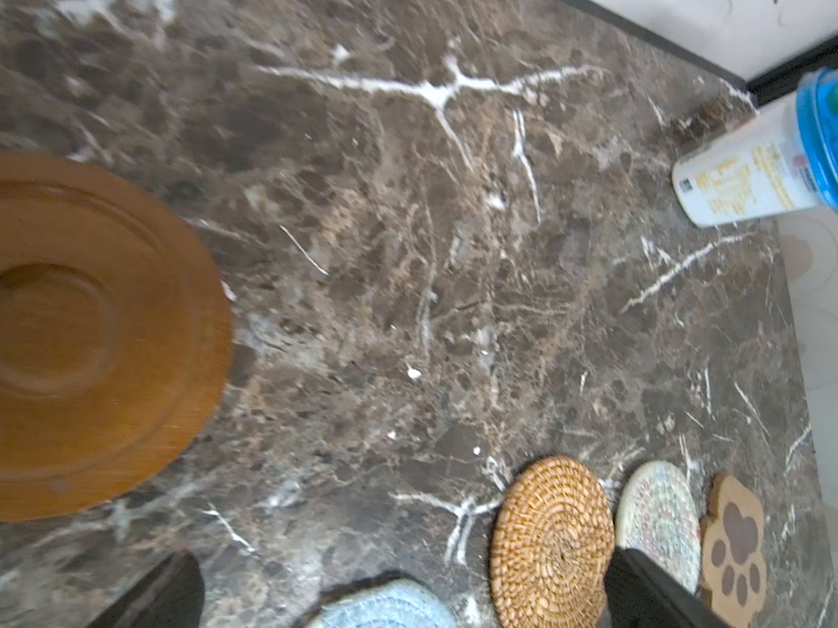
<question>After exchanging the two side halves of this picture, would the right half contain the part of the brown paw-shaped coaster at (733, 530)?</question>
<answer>no</answer>
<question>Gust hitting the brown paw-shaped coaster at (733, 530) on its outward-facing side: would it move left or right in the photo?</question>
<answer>left</answer>
